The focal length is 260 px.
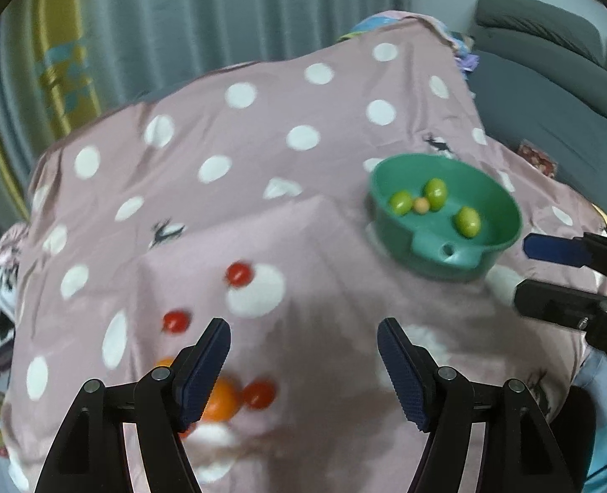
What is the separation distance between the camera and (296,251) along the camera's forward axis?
0.320 metres

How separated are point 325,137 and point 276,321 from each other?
0.425 metres

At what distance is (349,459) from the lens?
141mm

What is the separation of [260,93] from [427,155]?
1.315 ft

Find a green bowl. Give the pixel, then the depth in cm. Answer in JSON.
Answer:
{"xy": [492, 185], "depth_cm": 29.3}

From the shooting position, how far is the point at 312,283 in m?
0.288

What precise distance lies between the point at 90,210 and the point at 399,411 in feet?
2.104

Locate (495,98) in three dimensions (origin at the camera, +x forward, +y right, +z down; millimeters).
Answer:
(515, 568, -448)

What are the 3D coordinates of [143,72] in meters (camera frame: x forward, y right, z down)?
(0.628, -0.567, -0.622)

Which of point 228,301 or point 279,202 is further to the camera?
point 279,202

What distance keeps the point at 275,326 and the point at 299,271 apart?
0.073 meters

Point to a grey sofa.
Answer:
[559, 76]

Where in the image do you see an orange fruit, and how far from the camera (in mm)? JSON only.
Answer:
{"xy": [222, 401], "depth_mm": 178}

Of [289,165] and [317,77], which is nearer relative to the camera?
[289,165]

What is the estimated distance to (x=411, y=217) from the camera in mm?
355

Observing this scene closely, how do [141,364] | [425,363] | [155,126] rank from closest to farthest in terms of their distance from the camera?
[425,363], [141,364], [155,126]

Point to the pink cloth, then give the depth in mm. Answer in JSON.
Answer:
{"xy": [265, 143], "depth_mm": 519}

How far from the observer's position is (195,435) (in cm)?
17.3

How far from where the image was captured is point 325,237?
1.031 feet

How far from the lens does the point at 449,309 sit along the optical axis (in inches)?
9.54

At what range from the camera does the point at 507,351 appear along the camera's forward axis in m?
0.189
